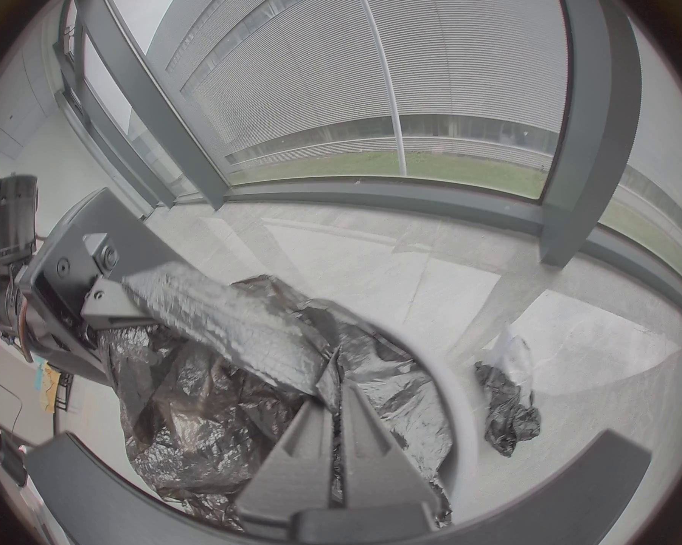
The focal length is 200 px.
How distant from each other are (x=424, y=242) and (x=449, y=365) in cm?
26.0

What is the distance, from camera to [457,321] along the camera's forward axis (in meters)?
0.31

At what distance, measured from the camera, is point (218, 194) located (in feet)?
3.19

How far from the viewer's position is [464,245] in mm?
380

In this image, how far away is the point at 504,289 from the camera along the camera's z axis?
304 mm

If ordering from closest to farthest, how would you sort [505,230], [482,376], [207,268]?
[482,376], [505,230], [207,268]

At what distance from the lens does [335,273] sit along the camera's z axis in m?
0.45

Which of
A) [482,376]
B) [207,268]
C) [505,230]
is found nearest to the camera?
[482,376]

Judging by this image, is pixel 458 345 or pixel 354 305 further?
pixel 354 305

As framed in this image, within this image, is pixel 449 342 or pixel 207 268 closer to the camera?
pixel 449 342

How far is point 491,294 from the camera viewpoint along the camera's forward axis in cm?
31.0

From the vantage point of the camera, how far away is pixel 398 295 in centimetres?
37.5

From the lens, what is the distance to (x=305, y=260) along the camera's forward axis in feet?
1.67

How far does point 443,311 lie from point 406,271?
4.36 inches

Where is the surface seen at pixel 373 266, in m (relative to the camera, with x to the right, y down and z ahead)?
(0.071, -0.014, 0.431)

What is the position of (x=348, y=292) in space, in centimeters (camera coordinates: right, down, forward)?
(1.6, 4.3, 41.7)

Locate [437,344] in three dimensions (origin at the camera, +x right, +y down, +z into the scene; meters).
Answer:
(0.165, 0.121, 0.303)

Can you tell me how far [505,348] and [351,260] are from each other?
1.140 ft

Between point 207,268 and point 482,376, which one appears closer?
point 482,376

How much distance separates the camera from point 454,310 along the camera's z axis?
1.055ft

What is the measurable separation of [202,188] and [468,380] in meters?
1.34

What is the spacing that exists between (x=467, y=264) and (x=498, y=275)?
0.07 m

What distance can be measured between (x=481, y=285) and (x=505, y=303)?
0.06 metres
